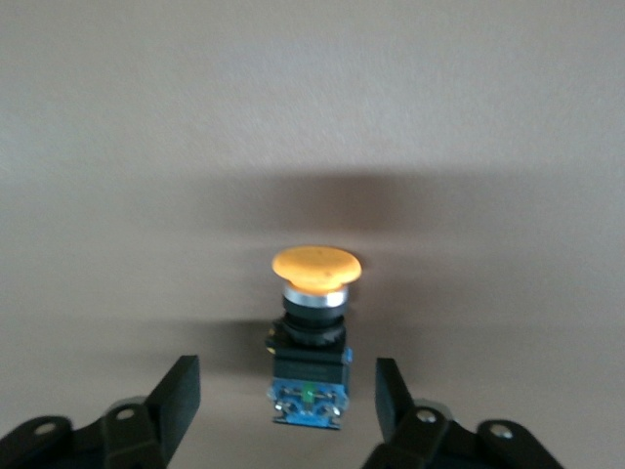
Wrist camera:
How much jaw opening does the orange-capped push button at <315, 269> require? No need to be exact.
37 mm
